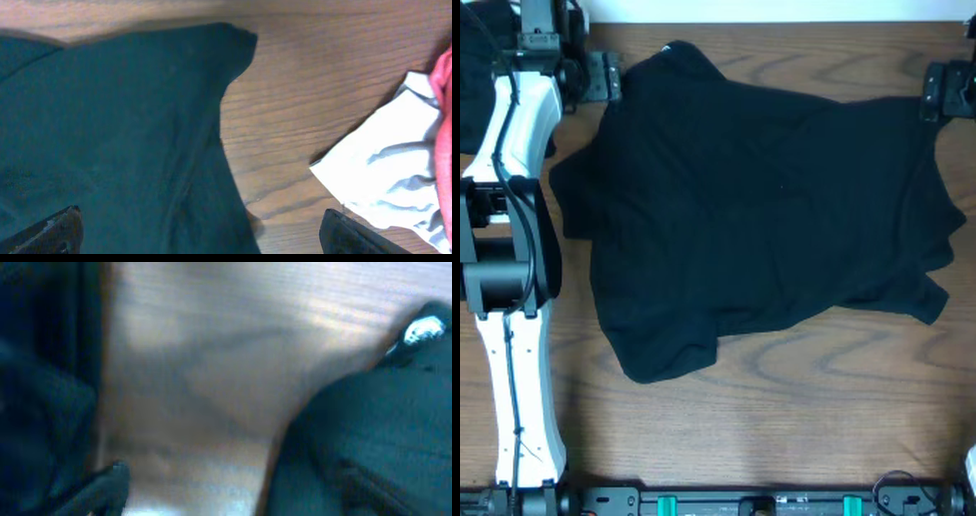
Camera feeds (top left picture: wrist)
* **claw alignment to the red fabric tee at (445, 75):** right 8.0 inches / up 1.2 inches
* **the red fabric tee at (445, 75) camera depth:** 8.2 inches
